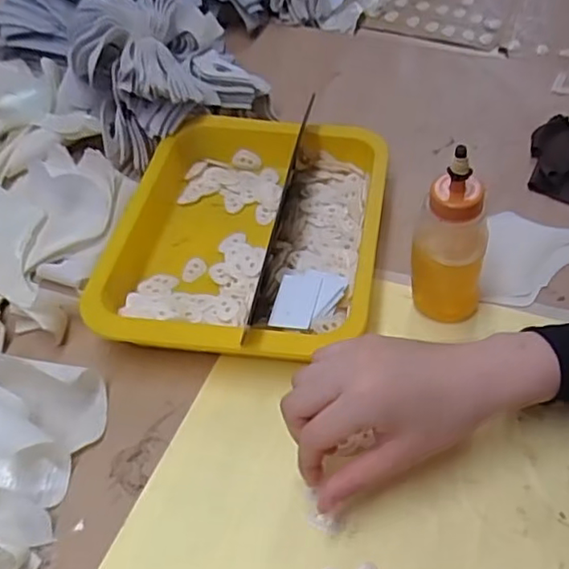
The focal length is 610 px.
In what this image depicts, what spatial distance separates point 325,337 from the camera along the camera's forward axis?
0.408 meters

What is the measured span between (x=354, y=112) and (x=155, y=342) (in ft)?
1.093

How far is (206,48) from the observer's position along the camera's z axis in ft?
1.991

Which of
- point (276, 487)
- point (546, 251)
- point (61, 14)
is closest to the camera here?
point (276, 487)

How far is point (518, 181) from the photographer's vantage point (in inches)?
21.93

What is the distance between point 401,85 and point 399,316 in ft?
0.984

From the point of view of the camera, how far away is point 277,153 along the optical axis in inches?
22.56

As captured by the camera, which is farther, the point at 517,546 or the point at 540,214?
the point at 540,214

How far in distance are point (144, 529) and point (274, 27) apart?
0.590 meters

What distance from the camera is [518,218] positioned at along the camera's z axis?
512mm

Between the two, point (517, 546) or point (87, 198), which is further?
point (87, 198)

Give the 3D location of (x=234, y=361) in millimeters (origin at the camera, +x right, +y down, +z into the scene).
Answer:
(-33, 54, 428)

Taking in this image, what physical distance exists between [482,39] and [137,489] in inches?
26.89

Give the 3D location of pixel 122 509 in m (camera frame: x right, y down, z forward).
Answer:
(-0.098, 0.139, 0.381)

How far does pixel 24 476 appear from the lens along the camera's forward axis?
390 millimetres

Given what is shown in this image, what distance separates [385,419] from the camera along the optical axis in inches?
12.61

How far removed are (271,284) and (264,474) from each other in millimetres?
143

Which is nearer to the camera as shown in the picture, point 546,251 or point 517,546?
point 517,546

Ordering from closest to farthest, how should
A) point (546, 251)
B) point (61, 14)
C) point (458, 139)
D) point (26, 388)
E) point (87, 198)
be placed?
1. point (26, 388)
2. point (546, 251)
3. point (87, 198)
4. point (458, 139)
5. point (61, 14)

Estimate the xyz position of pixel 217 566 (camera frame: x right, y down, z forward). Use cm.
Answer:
(-3.9, 16.5, 35.0)

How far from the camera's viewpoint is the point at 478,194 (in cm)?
38.0

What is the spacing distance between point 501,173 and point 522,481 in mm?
316

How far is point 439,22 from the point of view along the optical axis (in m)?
0.818
